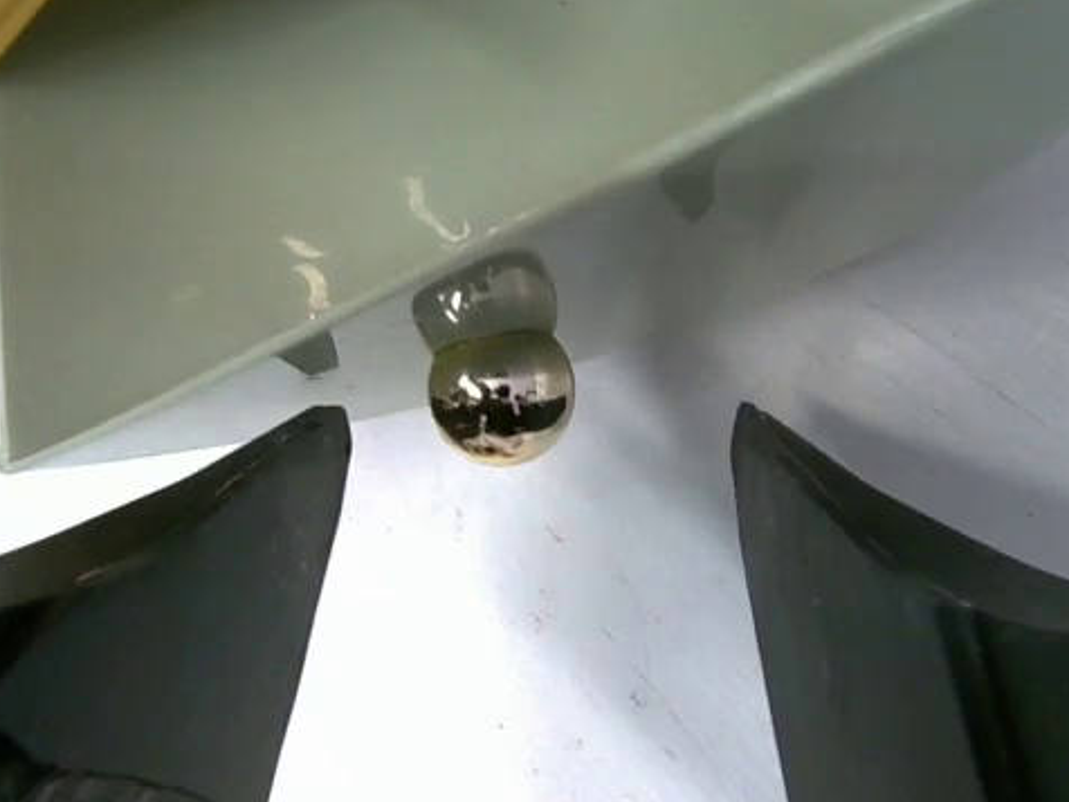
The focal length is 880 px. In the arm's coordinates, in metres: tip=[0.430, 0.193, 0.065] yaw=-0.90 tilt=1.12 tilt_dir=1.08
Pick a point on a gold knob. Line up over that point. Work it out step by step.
Gold knob: pixel (501, 394)
Going straight down, the gripper lands at: (538, 430)
Gap right in the picture: about 0.009 m, ignoring height (the point only appears left of the landing spot because of the viewpoint)
Gap up in the picture: about 0.006 m
Picture right, in the arm's axes = (cos(yaw), sin(yaw)) = (cos(-0.90), sin(-0.90)) = (0.622, -0.783)
Picture up, in the arm's axes = (-sin(yaw), cos(yaw)) = (0.783, 0.622)
Move = gap right * picture right + gap up * picture up = 0.009 * (0.622, -0.783) + 0.006 * (0.783, 0.622) = (0.010, -0.003) m
Goal = tip + move = (0.430, 0.193) + (0.010, -0.003) = (0.440, 0.190) m
Distance to move = sqrt(0.010^2 + (-0.003)^2) = 0.010 m
Lined up to begin with (within 0.02 m)? 0.010 < 0.02, so yes
